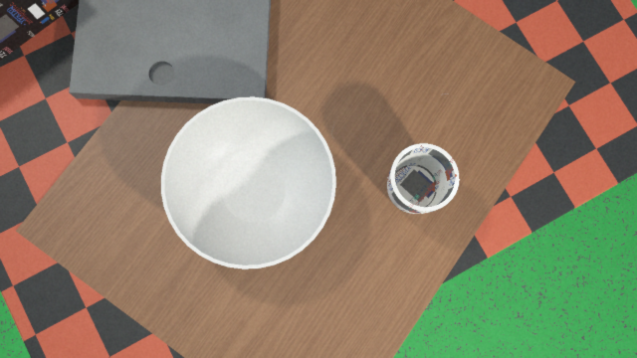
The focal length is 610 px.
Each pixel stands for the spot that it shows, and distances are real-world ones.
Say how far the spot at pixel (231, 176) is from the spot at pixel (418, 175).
185 millimeters.
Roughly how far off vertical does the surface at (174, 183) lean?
21°.
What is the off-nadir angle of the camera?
10°.
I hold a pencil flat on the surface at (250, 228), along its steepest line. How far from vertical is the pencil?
78°.
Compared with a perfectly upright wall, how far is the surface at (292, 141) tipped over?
40°.
